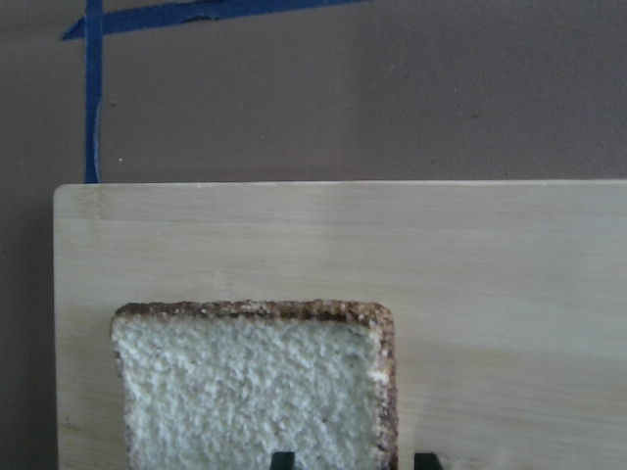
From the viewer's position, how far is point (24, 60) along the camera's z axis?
9.03 inches

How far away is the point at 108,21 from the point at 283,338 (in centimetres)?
17.1

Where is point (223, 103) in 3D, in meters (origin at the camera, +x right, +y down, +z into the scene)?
(-0.039, -0.056, 0.194)

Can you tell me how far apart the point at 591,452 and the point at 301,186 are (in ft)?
0.421

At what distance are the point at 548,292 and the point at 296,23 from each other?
0.450 feet

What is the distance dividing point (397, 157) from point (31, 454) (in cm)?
24.0

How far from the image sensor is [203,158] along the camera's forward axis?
7.78 inches

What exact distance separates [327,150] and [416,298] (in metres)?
0.067

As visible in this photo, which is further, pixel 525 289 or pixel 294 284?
pixel 294 284

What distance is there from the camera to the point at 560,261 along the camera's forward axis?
0.465ft

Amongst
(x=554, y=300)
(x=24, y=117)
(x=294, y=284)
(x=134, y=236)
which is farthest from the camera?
(x=24, y=117)

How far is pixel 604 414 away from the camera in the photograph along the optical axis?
139mm

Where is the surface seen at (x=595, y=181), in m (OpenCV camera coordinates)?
(0.087, -0.016, 0.140)

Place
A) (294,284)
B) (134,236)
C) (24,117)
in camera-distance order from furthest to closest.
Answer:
(24,117) > (134,236) > (294,284)

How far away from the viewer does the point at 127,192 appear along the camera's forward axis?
19.2cm

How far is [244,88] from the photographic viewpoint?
0.625ft

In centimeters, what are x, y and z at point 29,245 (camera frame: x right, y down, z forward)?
(-14.6, 0.6, 23.2)

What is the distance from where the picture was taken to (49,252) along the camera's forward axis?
0.228 m

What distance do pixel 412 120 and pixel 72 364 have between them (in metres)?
0.181

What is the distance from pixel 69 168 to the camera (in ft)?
0.729

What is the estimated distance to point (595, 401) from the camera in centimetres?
13.9

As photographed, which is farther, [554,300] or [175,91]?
[175,91]
